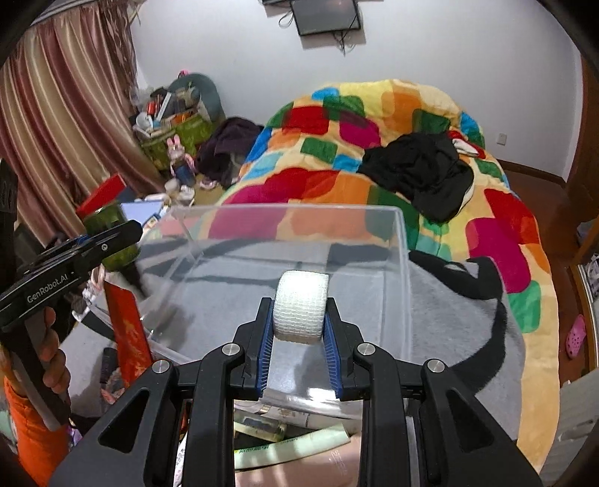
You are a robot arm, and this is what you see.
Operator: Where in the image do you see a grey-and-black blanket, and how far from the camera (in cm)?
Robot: (449,311), 16.9 centimeters
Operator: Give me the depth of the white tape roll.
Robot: 10.8 centimeters.
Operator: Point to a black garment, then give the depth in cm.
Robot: (419,169), 48.8 centimeters
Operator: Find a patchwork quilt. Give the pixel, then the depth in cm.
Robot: (337,180), 45.7 centimeters
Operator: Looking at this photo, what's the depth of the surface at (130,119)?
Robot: 139.5 centimeters.
